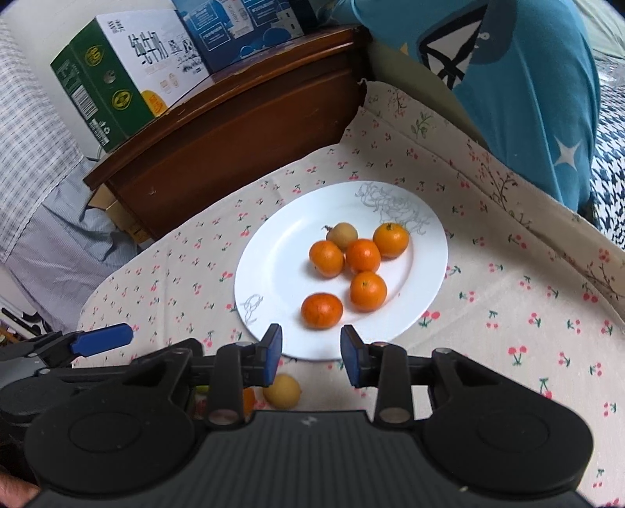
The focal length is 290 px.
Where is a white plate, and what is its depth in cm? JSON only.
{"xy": [273, 250], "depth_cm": 30.7}
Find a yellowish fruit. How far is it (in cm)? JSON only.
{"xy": [282, 390], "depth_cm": 19.1}
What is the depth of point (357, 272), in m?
0.235
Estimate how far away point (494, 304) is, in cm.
18.7
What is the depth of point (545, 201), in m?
0.149
